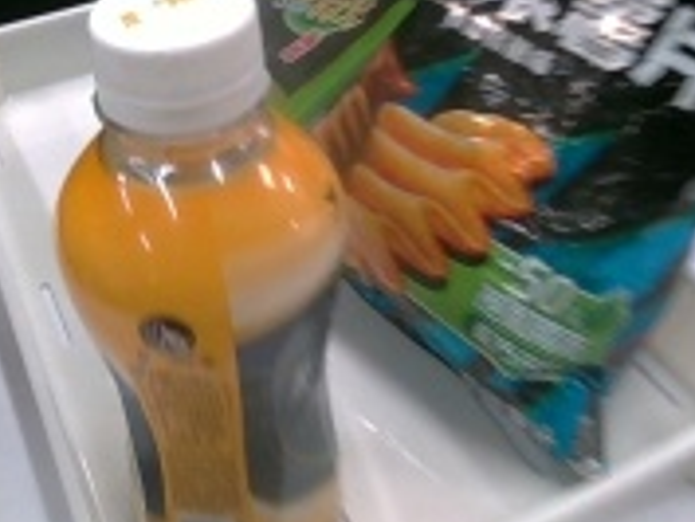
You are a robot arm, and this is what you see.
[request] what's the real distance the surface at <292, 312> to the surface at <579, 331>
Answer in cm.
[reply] 11.4
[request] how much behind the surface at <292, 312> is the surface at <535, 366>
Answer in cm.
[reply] 8.7
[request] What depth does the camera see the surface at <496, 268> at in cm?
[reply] 25.0
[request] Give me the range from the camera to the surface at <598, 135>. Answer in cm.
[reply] 23.8
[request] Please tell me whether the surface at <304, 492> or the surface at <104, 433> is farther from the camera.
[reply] surface at <104, 433>
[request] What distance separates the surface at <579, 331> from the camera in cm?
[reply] 25.2
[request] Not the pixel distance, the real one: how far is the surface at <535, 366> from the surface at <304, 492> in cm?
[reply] 8.1
